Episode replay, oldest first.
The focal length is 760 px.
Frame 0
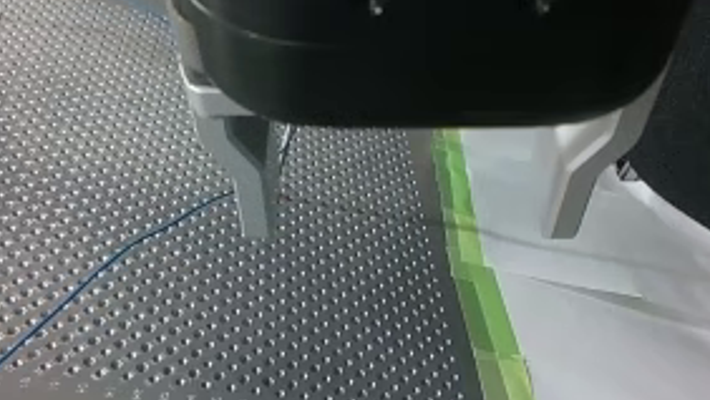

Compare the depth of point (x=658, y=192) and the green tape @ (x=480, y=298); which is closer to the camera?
green tape @ (x=480, y=298)
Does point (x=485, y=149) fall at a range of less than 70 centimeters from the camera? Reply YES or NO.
NO
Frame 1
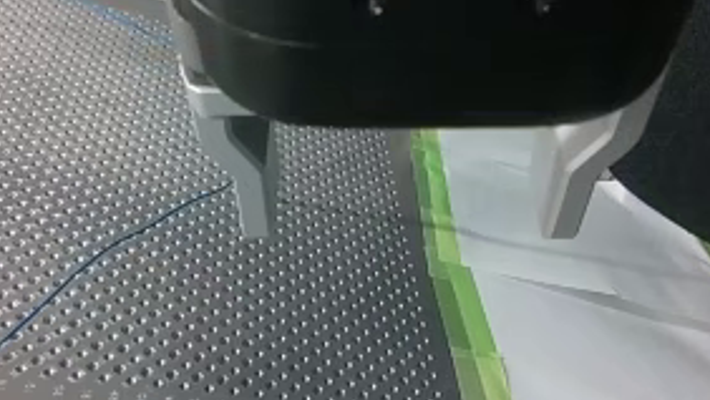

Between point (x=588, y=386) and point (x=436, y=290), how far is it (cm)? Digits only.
17.0
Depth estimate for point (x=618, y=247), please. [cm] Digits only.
95.9
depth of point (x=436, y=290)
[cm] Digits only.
78.0
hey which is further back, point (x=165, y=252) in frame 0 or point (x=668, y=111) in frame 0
point (x=668, y=111) in frame 0
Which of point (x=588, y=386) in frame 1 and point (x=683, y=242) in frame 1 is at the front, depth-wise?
point (x=588, y=386) in frame 1
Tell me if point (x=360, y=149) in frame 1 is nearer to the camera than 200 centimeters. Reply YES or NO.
YES
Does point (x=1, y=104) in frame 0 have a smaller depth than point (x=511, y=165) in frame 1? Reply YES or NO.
YES
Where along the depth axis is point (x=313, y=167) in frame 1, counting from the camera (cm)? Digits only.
87.8
